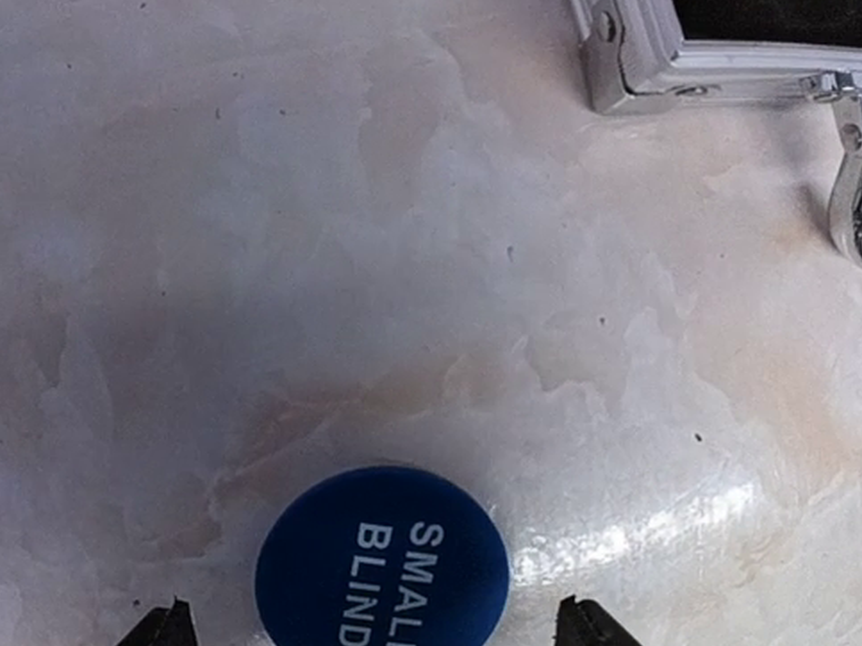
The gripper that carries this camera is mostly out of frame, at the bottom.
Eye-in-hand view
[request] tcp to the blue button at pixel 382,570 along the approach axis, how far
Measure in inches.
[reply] 0.5 inches.
